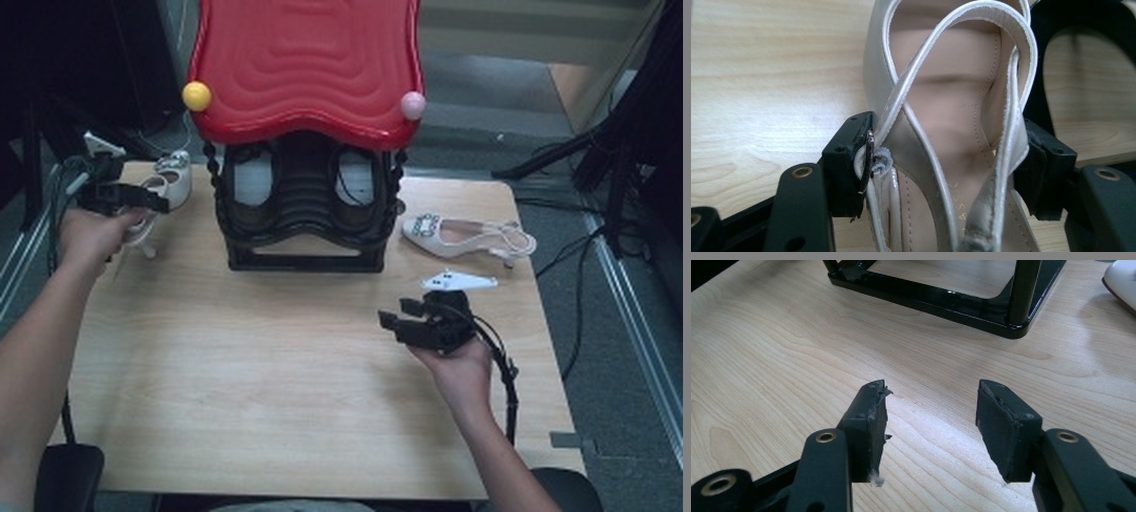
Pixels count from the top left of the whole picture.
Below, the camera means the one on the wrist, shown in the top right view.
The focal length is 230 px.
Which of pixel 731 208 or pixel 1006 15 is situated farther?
pixel 731 208

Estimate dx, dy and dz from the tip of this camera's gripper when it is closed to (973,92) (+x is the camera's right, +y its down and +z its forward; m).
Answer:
(0.027, -0.022, 0.028)

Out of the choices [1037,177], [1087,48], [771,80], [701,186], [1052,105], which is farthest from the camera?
[1087,48]

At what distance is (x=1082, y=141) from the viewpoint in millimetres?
244

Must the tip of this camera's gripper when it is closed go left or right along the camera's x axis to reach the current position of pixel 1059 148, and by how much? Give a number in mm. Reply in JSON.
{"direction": "right", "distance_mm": 38}

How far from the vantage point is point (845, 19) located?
0.621 ft

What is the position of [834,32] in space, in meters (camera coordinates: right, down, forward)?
(-0.064, -0.076, 0.184)

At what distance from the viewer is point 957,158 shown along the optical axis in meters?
0.126

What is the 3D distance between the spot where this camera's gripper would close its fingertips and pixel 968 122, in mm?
34

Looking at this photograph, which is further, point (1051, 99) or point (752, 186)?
point (1051, 99)

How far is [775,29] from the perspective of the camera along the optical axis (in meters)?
0.170

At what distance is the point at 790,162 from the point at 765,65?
7.2 cm

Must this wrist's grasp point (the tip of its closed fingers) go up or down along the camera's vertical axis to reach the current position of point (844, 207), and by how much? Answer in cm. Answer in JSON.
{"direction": "down", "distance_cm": 2.5}

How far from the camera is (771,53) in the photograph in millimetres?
166

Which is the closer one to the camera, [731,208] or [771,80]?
[731,208]

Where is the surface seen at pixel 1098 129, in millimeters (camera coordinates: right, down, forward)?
(209, 4, 255)

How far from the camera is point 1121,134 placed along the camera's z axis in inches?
10.44

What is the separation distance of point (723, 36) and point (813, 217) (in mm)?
176

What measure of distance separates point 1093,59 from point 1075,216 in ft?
0.964

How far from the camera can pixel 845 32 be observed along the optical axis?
18.7 cm

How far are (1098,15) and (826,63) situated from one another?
0.333m

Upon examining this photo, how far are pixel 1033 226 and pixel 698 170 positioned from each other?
25.6cm

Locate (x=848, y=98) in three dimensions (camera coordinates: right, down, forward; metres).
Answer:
(-0.050, -0.022, 0.177)

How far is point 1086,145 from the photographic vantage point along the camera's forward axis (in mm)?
244

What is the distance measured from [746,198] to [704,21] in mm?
126

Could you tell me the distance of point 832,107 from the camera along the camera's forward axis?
0.171 metres

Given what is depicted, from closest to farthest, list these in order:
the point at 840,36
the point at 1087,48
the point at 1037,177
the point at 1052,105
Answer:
the point at 1037,177
the point at 840,36
the point at 1052,105
the point at 1087,48
